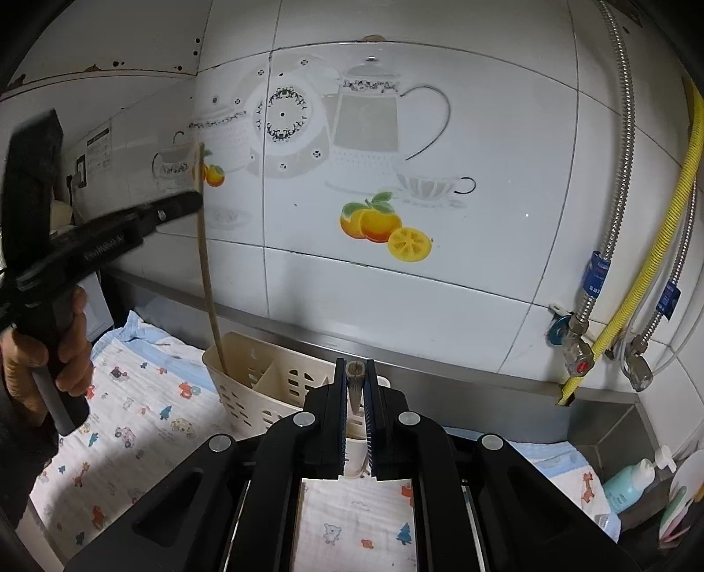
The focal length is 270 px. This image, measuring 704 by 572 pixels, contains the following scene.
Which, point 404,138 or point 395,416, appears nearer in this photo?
point 395,416

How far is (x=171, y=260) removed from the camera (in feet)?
1.29

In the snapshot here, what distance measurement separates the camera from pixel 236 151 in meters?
0.27

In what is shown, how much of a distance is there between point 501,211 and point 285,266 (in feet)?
0.84

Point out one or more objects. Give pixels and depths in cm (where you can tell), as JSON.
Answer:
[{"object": "steel ledge", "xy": [440, 372], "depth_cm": 31.8}, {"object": "printed cloth", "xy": [132, 414], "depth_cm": 30.0}, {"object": "yellow hose", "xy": [662, 244]}]

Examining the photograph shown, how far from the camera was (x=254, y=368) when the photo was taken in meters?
0.31

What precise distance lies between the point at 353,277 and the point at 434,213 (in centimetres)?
11.9

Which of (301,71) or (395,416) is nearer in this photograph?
(395,416)

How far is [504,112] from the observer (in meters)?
0.18

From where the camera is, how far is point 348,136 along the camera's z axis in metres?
0.24

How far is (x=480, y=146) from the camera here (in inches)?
8.04

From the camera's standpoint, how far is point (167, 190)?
32.6 cm

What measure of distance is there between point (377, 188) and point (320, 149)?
0.240 feet

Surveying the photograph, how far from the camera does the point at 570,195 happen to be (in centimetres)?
19.2

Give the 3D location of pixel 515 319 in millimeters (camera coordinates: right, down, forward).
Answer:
(193, 23, 275)

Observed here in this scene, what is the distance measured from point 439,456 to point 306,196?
278 mm

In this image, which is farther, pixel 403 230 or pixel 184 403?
pixel 184 403

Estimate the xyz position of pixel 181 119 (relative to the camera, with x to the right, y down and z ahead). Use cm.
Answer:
(-23.8, -25.4, 26.2)
